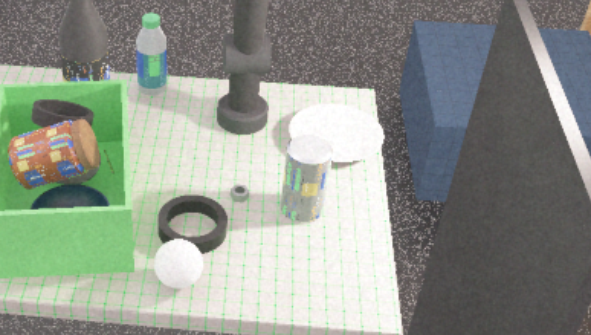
**Question:** how far is the point at (107, 77) from the can @ (306, 178) in real life
**Answer:** 0.4 m

**Question:** how far is the point at (209, 318) from the bottle @ (151, 57) in real life
**Answer:** 0.5 m

**Question:** how far is the point at (93, 68) from the point at (399, 127) in real life
**Answer:** 1.5 m

**Question:** how far is the point at (590, 86) from the point at (31, 271) in real life
**Answer:** 1.8 m

**Question:** Would you say the can @ (306, 178) or the bottle @ (151, 57) is farther from the camera?
**Answer:** The bottle

**Question:** Estimate the distance from the camera to the point at (399, 127).
**Answer:** 2.7 m

**Question:** Looking at this photo, what's the depth of the point at (590, 86)?
**Answer:** 2.4 m

